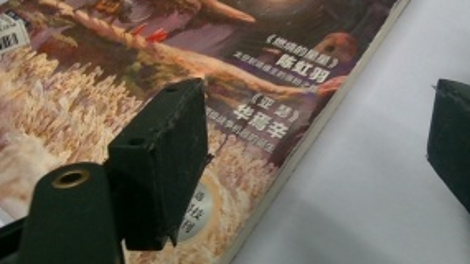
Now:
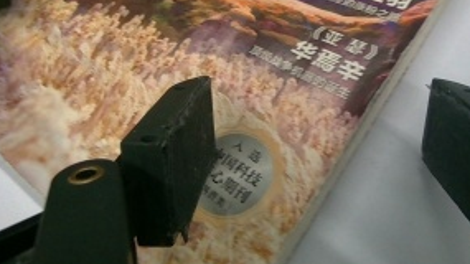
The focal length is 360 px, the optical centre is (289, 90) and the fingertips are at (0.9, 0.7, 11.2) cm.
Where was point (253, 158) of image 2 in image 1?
[198, 197]
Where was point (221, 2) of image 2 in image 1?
[181, 68]
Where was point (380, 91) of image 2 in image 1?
[296, 148]
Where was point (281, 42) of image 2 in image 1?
[226, 104]
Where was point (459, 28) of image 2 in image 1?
[365, 97]
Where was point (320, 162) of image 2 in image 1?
[248, 201]
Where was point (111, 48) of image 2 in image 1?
[86, 103]
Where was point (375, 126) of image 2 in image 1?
[294, 173]
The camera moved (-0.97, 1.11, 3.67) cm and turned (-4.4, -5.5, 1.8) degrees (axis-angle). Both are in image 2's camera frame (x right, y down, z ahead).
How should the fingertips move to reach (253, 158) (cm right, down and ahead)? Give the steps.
Same point in image 1: (198, 197)
Lens distortion: small
With the camera's turn undone = (198, 197) rotated by (4.4, 5.5, -1.8) degrees = (238, 168)
Disparity in x = 238 − 253 = -15 px
Pixels from centre = 238 − 289 = -51 px
Depth = (focal length × move right − pixels from centre × move ahead) ÷ disparity = (360 × (-0.97) − (-51) × 3.67) ÷ (-15) = (-349.2 − (-187.17)) ÷ (-15) = -162.03 ÷ (-15) = 10.8 cm
Right of the camera = (x − centre x) × depth ÷ focal length = (253 − 289) × 10.8 ÷ 360 = -1.1 cm
Down from the camera = (y − centre y) × depth ÷ focal length = (158 − 90) × 10.8 ÷ 360 = 2.0 cm
From the fingertips = (right, down, depth) − fingertips = (-1.1, 2.0, 10.8) − (0.9, 0.7, 11.2) = (-2.0, 1.3, -0.4) cm
Is that point where the fingertips would close? maybe
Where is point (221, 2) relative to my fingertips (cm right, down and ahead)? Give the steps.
Same point in image 1: (181, 68)
Lens distortion: small
With the camera's turn undone = (181, 68) rotated by (4.4, 5.5, -1.8) degrees = (216, 44)
Disparity in y = 44 − 2 = 42 px
Pixels from centre = 44 − 90 = -46 px
Depth = (focal length × move down − pixels from centre × move ahead) ÷ disparity = (360 × 1.11 − (-46) × 3.67) ÷ 42 = (399.6 − (-168.82)) ÷ 42 = 568.42 ÷ 42 = 13.5 cm
Right of the camera = (x − centre x) × depth ÷ focal length = (221 − 289) × 13.5 ÷ 360 = -2.5 cm
Down from the camera = (y − centre y) × depth ÷ focal length = (2 − 90) × 13.5 ÷ 360 = -3.3 cm
From the fingertips = (right, down, depth) − fingertips = (-2.5, -3.3, 13.5) − (0.9, 0.7, 11.2) = (-3.4, -4.0, 2.3) cm
Is that point where the fingertips would close? no
